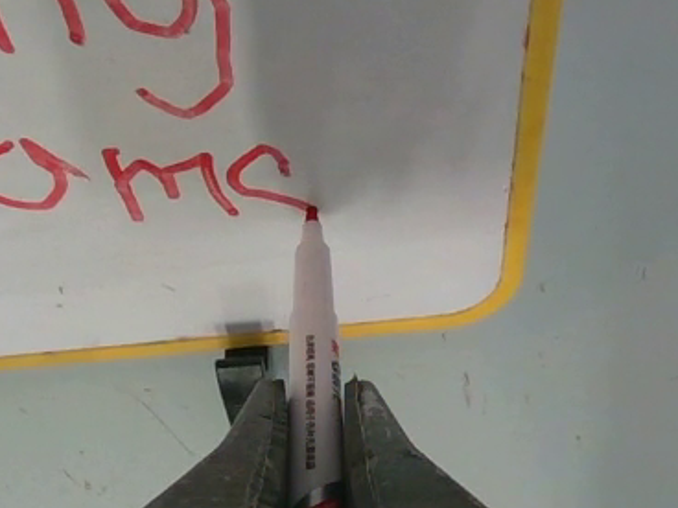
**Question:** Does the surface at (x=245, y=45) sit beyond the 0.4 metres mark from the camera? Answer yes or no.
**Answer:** No

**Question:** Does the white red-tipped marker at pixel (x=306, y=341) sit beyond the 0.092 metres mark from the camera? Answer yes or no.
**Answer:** Yes

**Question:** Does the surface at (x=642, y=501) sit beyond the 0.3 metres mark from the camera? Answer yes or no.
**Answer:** No

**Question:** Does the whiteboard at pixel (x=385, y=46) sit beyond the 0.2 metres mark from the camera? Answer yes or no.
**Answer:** No

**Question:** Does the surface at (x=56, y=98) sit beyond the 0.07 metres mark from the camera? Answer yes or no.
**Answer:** Yes

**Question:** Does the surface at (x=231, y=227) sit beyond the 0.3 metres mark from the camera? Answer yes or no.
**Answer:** No

